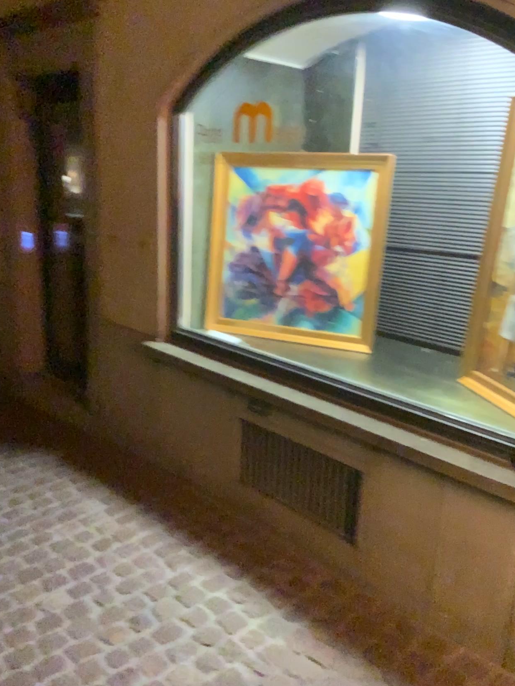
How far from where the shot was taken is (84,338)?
4.70 meters

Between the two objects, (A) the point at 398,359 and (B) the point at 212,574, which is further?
(A) the point at 398,359

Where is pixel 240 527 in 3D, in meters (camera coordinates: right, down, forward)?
(-0.08, 0.81, 2.93)

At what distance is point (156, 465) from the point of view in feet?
11.5

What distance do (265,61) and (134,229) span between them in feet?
3.52

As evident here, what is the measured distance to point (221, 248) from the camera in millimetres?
3422

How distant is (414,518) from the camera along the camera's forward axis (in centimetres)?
231

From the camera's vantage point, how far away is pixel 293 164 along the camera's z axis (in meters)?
2.73

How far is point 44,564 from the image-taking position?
2657 millimetres

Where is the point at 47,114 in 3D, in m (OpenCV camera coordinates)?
(-1.36, -1.48, 4.30)

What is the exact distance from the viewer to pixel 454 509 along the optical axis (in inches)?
85.7

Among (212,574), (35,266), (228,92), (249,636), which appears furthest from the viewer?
(35,266)

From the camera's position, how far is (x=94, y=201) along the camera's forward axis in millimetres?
3598

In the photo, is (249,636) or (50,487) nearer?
(249,636)

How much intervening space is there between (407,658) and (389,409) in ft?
2.69

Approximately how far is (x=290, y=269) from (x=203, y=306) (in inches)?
20.3

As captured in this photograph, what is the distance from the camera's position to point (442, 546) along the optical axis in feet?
7.35

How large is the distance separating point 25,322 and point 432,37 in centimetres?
311

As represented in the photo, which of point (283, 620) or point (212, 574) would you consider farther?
point (212, 574)

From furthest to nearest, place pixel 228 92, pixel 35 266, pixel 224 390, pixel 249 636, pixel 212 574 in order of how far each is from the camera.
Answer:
pixel 35 266 → pixel 228 92 → pixel 224 390 → pixel 212 574 → pixel 249 636

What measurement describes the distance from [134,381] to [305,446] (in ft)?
4.21

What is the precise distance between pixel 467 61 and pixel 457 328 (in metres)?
1.20

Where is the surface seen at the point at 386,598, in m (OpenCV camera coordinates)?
(0.47, 0.93, 2.43)
